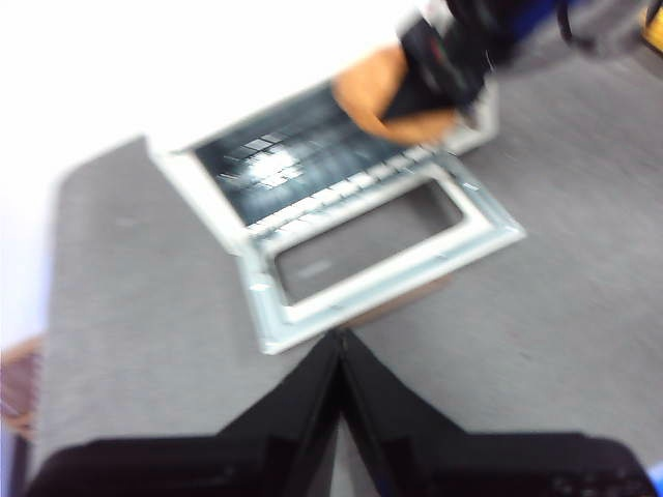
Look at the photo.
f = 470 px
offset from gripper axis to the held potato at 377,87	Right 3.3 cm; up 5.9 cm.
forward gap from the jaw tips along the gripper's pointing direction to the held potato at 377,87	34.4 cm.
